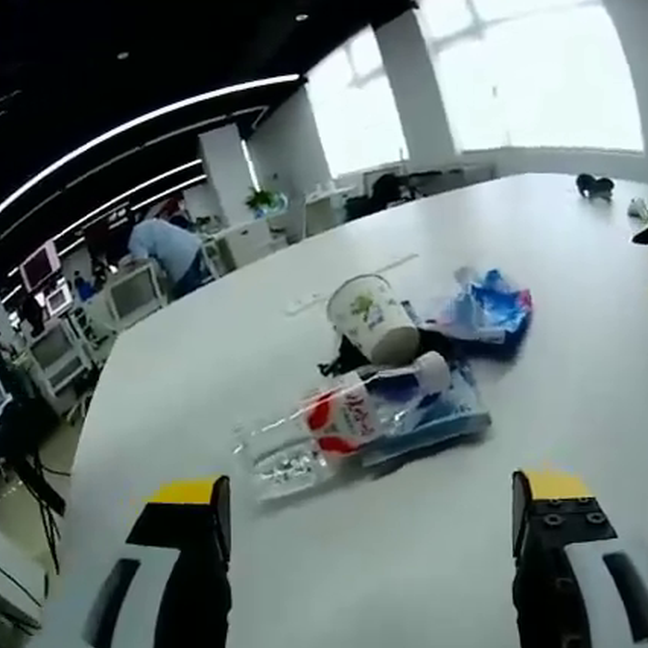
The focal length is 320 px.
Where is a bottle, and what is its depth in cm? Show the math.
Location: (291, 454)
Edge pixels: (328, 388), (365, 449)
Size in the image = sqrt((365 - 328)^2 + (449 - 388)^2) = 71 px
Real size: about 5.2 cm
Distance = focal length * real size / size in the image = 320 * 5.2 / 71 = 23.4 cm
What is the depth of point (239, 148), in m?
4.744
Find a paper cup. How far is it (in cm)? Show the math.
Location: (365, 312)
Edge pixels: (349, 340), (402, 306)
Size in the image = sqrt((402 - 349)^2 + (340 - 306)^2) = 63 px
Real size: about 5.9 cm
Distance = focal length * real size / size in the image = 320 * 5.9 / 63 = 30.0 cm
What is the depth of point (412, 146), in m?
2.863
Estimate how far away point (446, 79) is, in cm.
210.4
